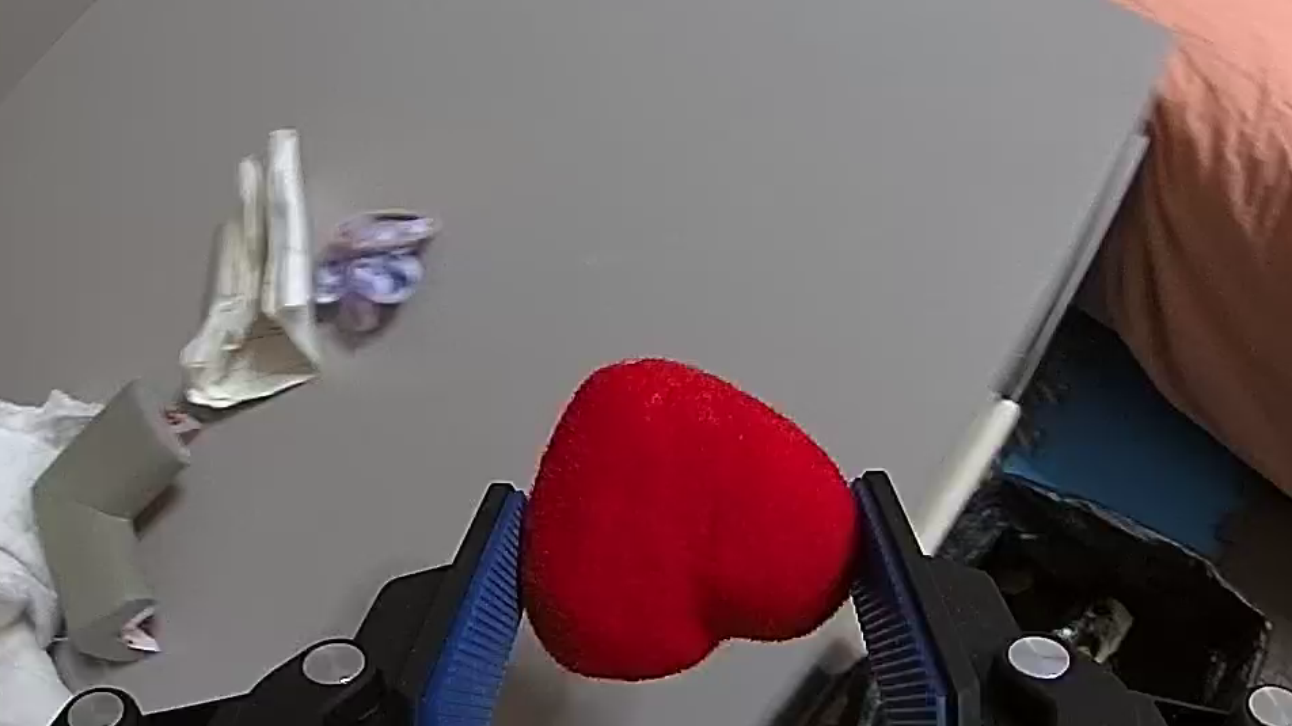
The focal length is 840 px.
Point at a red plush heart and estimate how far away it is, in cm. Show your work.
Location: (683, 523)
Endpoints: (525, 519), (854, 519)
Size in pixels = 854 - 525 = 329 px
True size ~ 4.4 cm
Depth = focal length * true size / size in pixels = 840 * 4.4 / 329 = 11.2 cm
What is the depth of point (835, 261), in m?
0.22
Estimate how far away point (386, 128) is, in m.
0.28
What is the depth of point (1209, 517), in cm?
82.1
